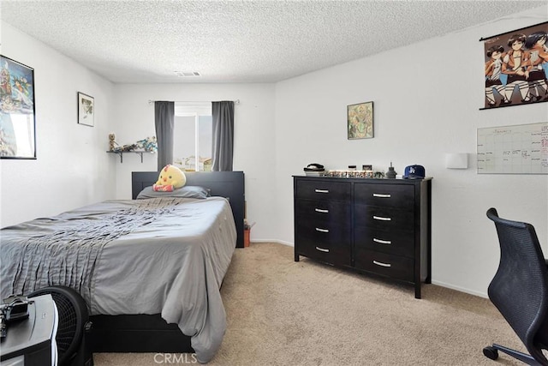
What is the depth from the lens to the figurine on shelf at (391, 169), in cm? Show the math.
Opposite edges: (392, 162), (386, 177)
Actual span across the view: about 15.7 cm
Span in pixels = sqrt((392 - 386)^2 + (177 - 162)^2) = 16 px
Focal length: about 290 px
Distance = focal length * actual span / span in pixels = 290 * 15.7 / 16 = 284.6 cm
